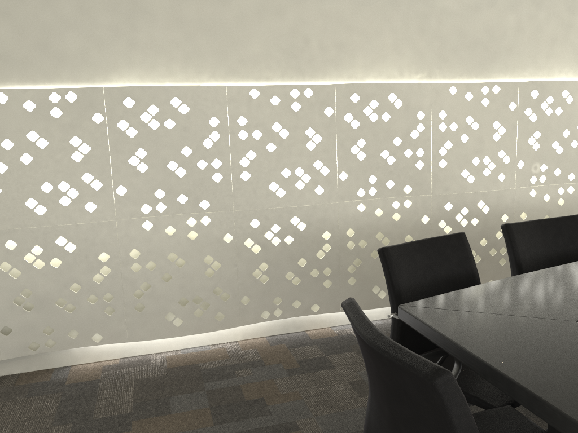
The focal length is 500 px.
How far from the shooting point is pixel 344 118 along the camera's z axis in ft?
9.29

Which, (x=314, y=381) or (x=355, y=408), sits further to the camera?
(x=314, y=381)

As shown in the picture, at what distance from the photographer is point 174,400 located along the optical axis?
7.30 feet

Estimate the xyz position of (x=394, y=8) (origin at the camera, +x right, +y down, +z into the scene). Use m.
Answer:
(0.59, -1.17, 2.82)

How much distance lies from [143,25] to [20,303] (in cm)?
151

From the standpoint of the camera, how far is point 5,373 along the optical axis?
254 centimetres

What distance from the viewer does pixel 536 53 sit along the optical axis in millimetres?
3114

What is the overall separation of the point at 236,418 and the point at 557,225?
1571 mm

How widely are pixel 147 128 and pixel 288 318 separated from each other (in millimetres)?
1322

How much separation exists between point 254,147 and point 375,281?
1.07m

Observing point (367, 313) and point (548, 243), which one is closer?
point (548, 243)

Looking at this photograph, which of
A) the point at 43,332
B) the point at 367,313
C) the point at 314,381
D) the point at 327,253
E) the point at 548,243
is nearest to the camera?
the point at 548,243

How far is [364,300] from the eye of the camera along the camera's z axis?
9.68ft

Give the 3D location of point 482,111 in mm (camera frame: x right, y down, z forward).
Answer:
(1163, -633, 3011)

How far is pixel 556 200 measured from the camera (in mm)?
3263

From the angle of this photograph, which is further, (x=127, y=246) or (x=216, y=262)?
(x=216, y=262)

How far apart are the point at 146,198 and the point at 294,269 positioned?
89 centimetres

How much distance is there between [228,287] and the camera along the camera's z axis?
8.94ft

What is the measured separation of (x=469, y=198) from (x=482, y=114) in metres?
0.51

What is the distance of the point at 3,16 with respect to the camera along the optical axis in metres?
2.31

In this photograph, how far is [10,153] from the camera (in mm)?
2344

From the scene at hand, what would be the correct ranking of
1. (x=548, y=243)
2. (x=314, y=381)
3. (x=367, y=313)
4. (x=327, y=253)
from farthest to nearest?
(x=367, y=313)
(x=327, y=253)
(x=314, y=381)
(x=548, y=243)

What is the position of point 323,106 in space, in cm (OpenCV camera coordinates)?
(19, -60, 273)
